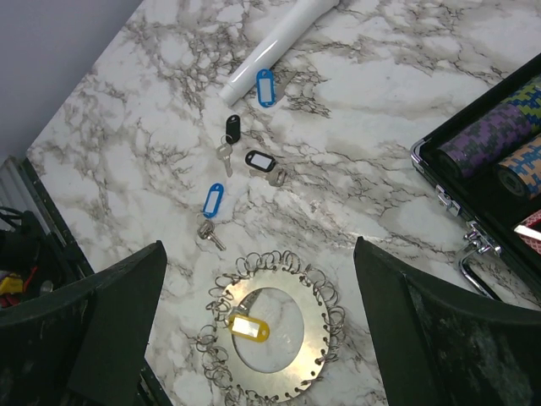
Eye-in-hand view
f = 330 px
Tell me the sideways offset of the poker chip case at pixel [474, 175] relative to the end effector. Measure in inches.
7.3 in to the right.

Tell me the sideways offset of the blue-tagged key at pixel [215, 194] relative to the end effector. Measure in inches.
2.7 in to the left.

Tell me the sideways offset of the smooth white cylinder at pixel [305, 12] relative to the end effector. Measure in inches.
2.1 in to the right.

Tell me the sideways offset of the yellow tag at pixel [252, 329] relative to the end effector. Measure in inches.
0.6 in to the left.

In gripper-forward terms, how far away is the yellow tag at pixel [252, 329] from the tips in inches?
1.9 in.

